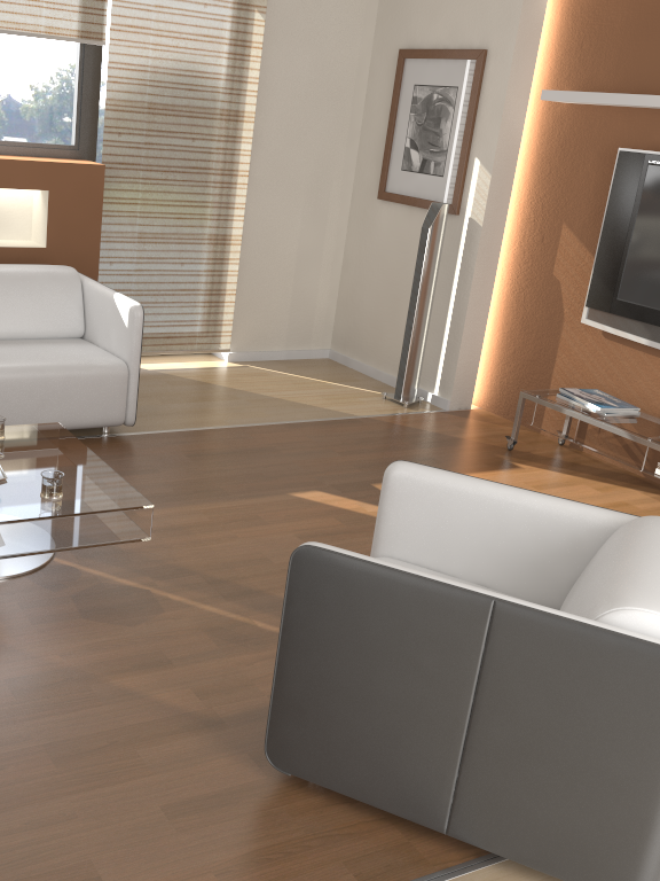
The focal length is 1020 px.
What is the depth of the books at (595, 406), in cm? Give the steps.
Opposite edges: (556, 395), (639, 412)
True size ≈ 42.2 cm
Size in pixels = √((639 - 556)² + (412 - 395)²) = 85 px
Depth = focal length × true size / size in pixels = 1020 × 42.2 / 85 = 506.4 cm
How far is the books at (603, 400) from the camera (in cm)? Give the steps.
Opposite edges: (558, 389), (638, 414)
True size ≈ 41.3 cm
Size in pixels = √((638 - 558)² + (414 - 389)²) = 84 px
Depth = focal length × true size / size in pixels = 1020 × 41.3 / 84 = 501.5 cm
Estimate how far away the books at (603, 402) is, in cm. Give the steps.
Opposite edges: (558, 391), (639, 414)
True size ≈ 41.7 cm
Size in pixels = √((639 - 558)² + (414 - 391)²) = 84 px
Depth = focal length × true size / size in pixels = 1020 × 41.7 / 84 = 506.4 cm
